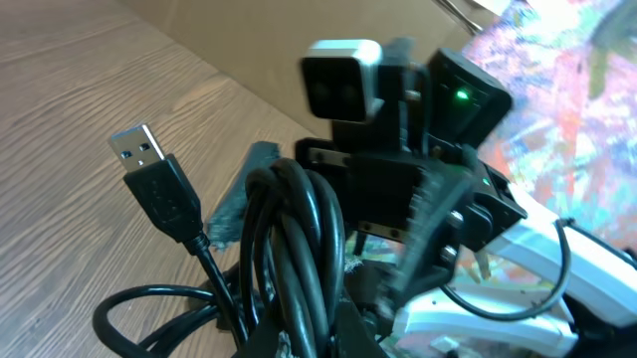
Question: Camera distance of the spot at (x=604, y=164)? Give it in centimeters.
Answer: 88.0 cm

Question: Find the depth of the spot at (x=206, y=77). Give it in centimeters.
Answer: 77.6 cm

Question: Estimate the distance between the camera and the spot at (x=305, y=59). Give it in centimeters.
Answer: 18.2 cm

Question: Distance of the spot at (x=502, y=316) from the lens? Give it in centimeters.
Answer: 35.0 cm

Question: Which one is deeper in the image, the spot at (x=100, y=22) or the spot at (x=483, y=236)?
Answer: the spot at (x=100, y=22)

